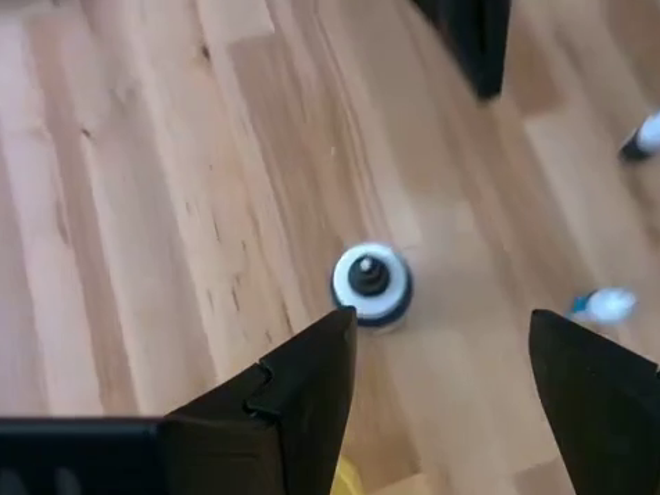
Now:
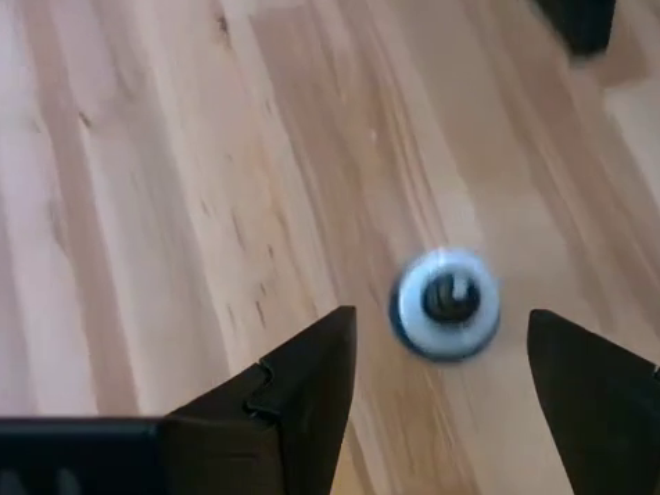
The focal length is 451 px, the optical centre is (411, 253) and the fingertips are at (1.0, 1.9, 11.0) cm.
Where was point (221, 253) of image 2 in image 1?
[201, 246]
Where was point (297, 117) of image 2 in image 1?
[268, 133]
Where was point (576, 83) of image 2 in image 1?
[500, 111]
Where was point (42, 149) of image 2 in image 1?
[48, 158]
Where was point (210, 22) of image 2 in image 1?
[193, 48]
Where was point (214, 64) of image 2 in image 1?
[196, 86]
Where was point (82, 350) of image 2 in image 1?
[84, 333]
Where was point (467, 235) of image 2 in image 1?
[408, 234]
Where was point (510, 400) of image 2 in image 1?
[439, 368]
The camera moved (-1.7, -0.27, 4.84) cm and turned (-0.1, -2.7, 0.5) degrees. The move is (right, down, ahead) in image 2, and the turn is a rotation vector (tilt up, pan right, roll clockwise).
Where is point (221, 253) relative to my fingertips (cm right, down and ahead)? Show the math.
In image 1: (201, 246)
Lens distortion: small
Without the rotation = (201, 246) rotated by (0.1, 2.7, -0.5) degrees = (226, 247)
Parallax in y = 247 - 253 = -6 px, too small to triangulate
Depth by eye ≈ 21.9 cm
Right of the camera = (x - centre x) × depth / focal length = (221 - 411) × 21.9 / 451 = -9.2 cm
Down from the camera = (y - centre y) × depth / focal length = (253 - 253) × 21.9 / 451 = 0.0 cm
From the fingertips = (right, down, depth) - fingertips = (-9.2, 0.0, 21.9) - (1.0, 1.9, 11.0) = (-10.2, -1.9, 10.9) cm
If I closed now, would that point be between the fingertips? no
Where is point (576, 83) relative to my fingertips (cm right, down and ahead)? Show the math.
In image 1: (500, 111)
Lens distortion: small
Without the rotation = (500, 111) rotated by (0.1, 2.7, -0.5) degrees = (521, 108)
Parallax in x = 521 - 576 = -55 px
Pixels from centre = 521 - 411 = 110 px
Depth = (focal length × move right - pixels from centre × move ahead) / parallax = (451 × (-1.7) - 110 × 4.84) / (-55) = (-766.7 - 532.4) / (-55) = -1299.1 / (-55) = 23.6 cm
Right of the camera = (x - centre x) × depth / focal length = (576 - 411) × 23.6 / 451 = 8.6 cm
Down from the camera = (y - centre y) × depth / focal length = (83 - 253) × 23.6 / 451 = -8.9 cm
From the fingertips = (right, down, depth) - fingertips = (8.6, -8.9, 23.6) - (1.0, 1.9, 11.0) = (7.6, -10.8, 12.6) cm
If I closed now, would that point be between the fingertips? no
